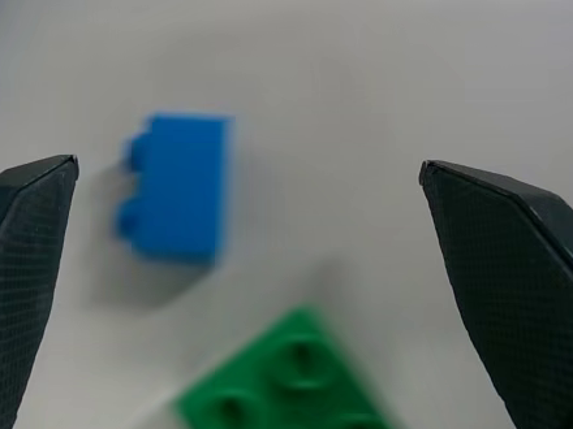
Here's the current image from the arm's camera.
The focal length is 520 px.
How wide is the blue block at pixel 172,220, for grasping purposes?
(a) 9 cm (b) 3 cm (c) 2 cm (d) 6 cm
(c)
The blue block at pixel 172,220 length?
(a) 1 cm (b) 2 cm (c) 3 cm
(c)
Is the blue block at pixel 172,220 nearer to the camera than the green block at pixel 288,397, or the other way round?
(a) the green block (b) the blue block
(a)
